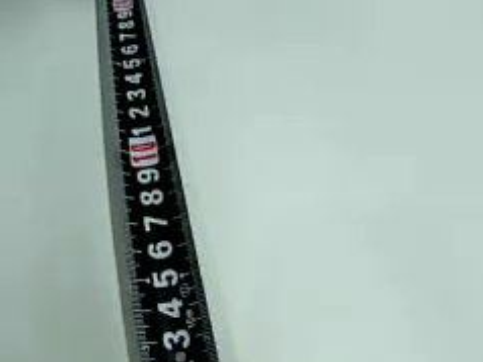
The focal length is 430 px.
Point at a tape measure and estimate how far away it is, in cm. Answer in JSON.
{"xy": [170, 326], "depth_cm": 13.1}
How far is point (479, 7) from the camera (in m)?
0.230
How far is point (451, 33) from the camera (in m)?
0.214
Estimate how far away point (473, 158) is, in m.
0.172
